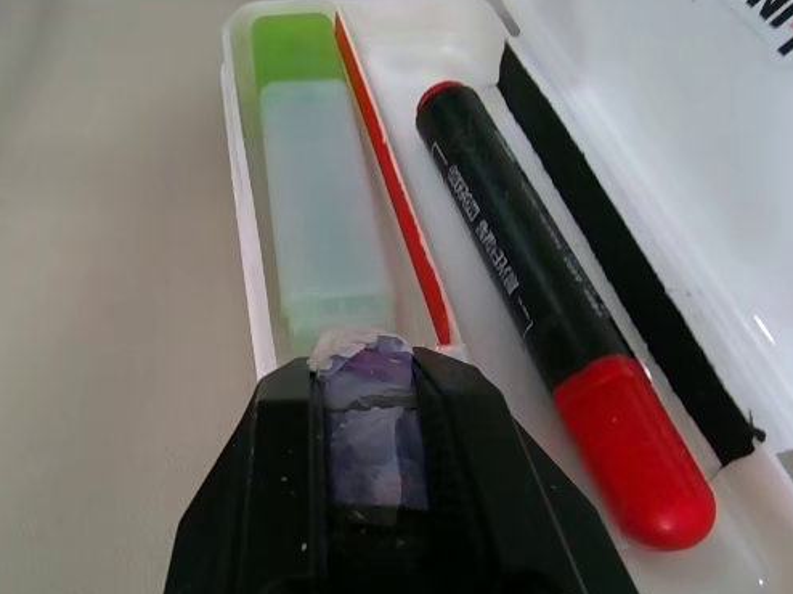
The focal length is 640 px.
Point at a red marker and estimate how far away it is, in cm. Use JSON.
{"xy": [657, 493], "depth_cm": 11.4}
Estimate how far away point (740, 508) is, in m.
0.121
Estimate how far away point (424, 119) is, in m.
0.178
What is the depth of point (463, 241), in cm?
16.3
